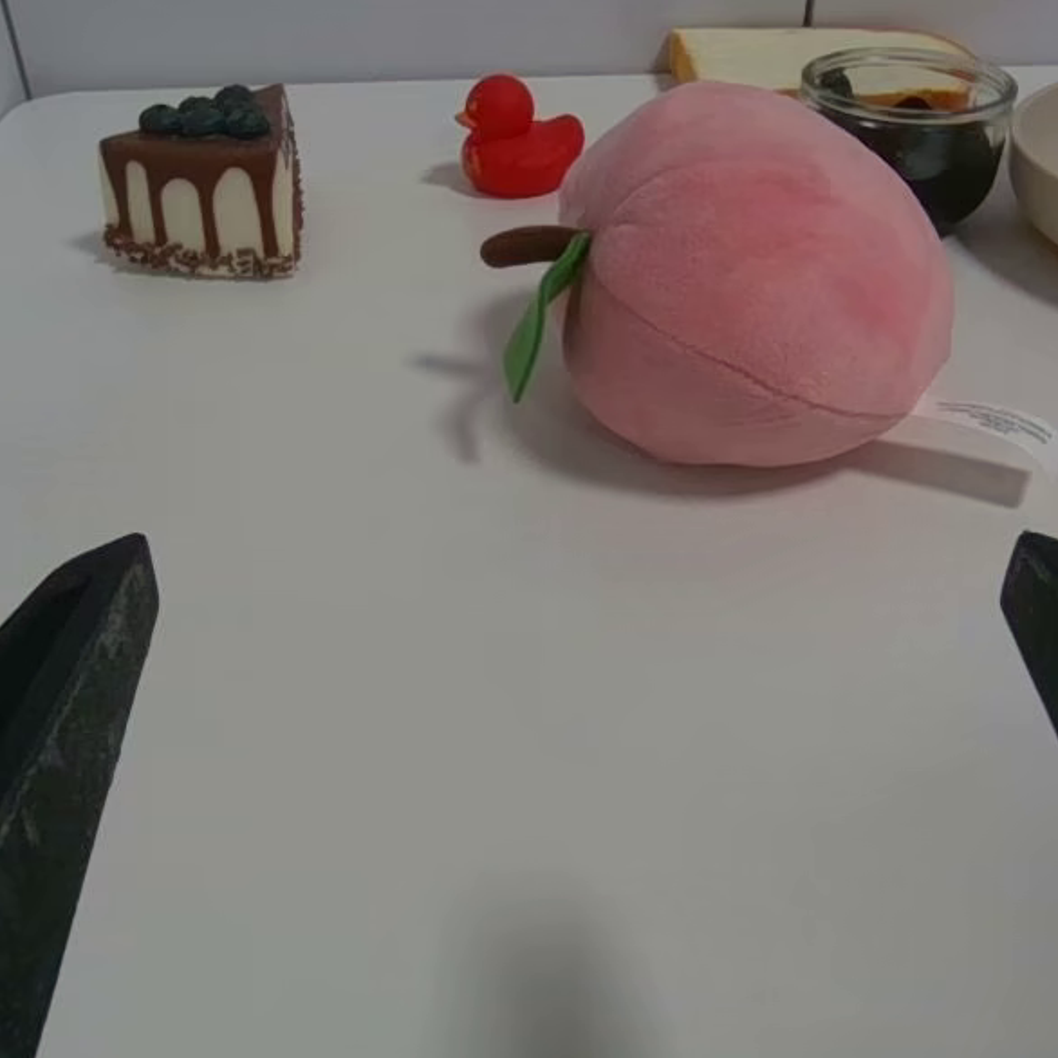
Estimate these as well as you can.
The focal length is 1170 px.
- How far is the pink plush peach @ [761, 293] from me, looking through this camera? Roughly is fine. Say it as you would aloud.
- two hundred seventy-nine millimetres
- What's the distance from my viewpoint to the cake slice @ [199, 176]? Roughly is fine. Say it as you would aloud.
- four hundred seven millimetres
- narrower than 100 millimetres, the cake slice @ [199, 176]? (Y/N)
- Y
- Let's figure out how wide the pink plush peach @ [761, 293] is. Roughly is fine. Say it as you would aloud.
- ninety-six millimetres
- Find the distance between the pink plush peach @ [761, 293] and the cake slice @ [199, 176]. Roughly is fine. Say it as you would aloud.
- two hundred twenty-two millimetres
